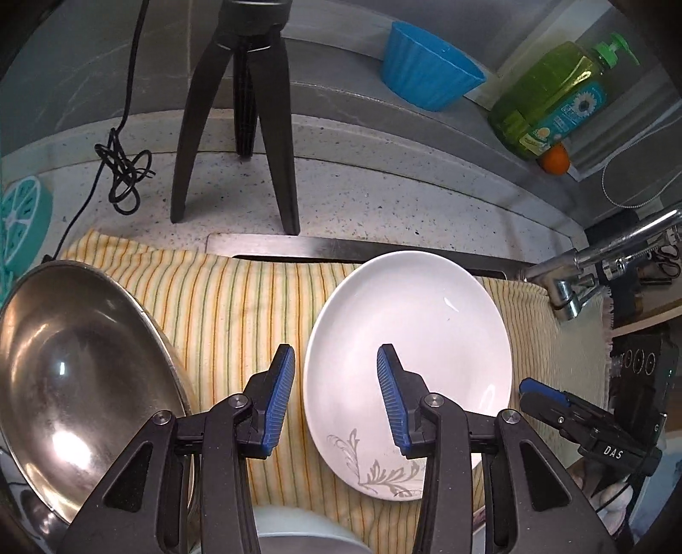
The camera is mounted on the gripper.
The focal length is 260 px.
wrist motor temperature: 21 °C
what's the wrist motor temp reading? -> 21 °C
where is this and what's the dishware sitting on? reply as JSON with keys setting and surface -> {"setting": "kitchen counter by a faucet", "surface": "striped cloth"}
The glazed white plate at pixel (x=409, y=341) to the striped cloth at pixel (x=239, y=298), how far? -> ~4.9 in.
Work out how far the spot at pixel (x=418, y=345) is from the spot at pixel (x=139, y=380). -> ~7.3 in.
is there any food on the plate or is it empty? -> it's empty
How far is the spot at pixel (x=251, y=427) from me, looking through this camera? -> ~2.6 in.
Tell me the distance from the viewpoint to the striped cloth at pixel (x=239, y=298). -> ~6.5 in.
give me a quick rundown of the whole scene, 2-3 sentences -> Two black gripper fingers with blue pads reach over a white plate with a grey leaf pattern, lying on a yellowish striped cloth. A shiny metal bowl is on the left and part of a pale dish shows at the bottom edge. Behind are black tripod legs and a cable, with a blue ribbed container and a green pump bottle on the ledge and a metal faucet at right.
